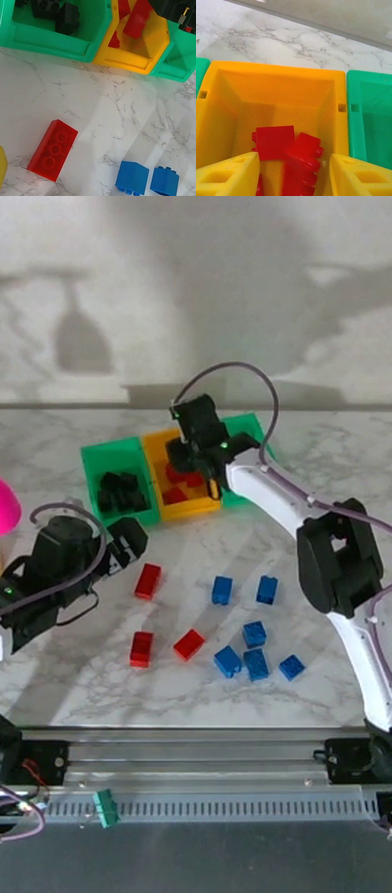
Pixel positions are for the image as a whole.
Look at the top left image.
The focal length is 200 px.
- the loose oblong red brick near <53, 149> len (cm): 6.3
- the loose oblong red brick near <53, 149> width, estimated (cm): 3.6
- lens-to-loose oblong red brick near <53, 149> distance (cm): 22.5
